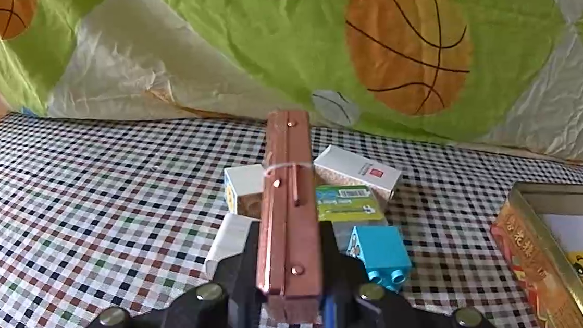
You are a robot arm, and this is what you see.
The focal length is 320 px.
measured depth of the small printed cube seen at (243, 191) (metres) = 0.23
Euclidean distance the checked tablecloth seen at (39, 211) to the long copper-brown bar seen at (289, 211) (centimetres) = 25
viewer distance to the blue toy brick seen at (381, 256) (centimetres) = 19
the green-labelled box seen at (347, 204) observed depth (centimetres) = 24
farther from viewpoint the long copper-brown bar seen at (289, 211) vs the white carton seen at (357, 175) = white carton
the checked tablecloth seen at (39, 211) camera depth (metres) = 0.21
